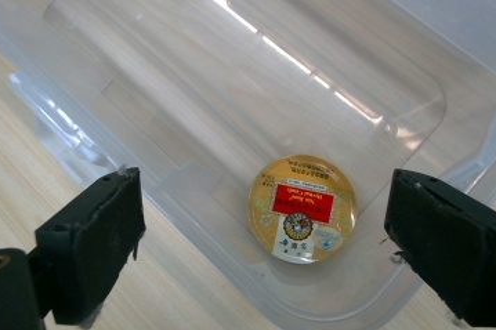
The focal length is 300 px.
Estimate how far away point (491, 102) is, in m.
0.215
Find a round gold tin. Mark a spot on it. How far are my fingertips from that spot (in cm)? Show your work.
Where the fingertips would meet: at (262, 183), depth ≈ 11.2 cm
Round gold tin: at (304, 207), depth ≈ 18.9 cm
Ahead = object depth - fingertip depth = 18.9 - 11.2 = 7.7 cm
Right of the fingertips ≈ 3.3 cm
Down from the fingertips ≈ 2.0 cm
Distance = √(ahead² + right² + down²) = √(7.7² + 3.3² + 2.0²) = 8.6 cm
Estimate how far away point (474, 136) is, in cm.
21.3
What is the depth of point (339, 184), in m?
0.191
